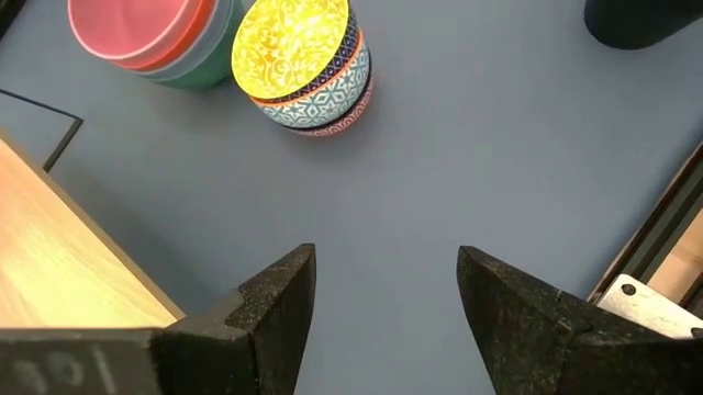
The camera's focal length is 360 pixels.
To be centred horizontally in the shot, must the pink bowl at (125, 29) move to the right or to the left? right
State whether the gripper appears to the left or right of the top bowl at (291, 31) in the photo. right
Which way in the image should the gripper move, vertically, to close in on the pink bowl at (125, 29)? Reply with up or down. up
